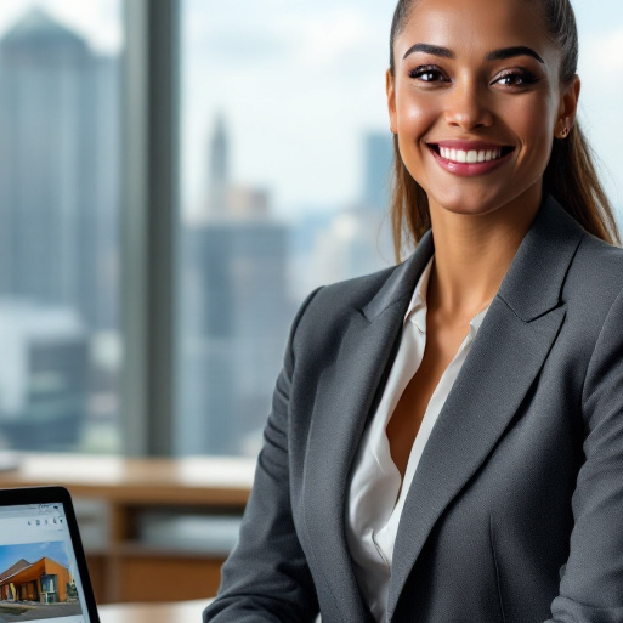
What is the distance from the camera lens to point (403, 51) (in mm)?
1807

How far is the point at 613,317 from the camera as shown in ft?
5.27

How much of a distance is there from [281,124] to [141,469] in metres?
1.02

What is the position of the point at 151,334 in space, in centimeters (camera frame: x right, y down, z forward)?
(-45, 7, 437)

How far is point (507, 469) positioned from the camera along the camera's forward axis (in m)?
1.60

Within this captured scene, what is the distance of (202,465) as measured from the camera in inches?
162

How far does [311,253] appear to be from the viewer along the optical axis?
168 inches

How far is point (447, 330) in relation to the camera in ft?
6.04

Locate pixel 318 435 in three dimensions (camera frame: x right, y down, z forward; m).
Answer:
(0.01, 0.15, 1.81)

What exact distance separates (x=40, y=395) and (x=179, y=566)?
3.00 feet

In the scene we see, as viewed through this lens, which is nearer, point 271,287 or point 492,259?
point 492,259

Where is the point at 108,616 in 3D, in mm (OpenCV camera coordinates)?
(-308, 463, 2346)

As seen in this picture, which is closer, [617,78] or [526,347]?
[526,347]

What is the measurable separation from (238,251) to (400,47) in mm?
2550

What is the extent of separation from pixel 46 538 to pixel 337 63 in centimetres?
276

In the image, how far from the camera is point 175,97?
4.32 meters

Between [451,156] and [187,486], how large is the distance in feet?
6.72

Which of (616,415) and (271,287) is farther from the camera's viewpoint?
(271,287)

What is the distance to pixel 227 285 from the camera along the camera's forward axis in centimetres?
437

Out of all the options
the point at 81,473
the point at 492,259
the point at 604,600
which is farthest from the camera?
the point at 81,473

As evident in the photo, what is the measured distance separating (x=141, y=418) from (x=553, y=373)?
283 centimetres

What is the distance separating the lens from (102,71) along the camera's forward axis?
4364mm

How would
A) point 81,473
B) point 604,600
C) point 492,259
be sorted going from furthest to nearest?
point 81,473
point 492,259
point 604,600
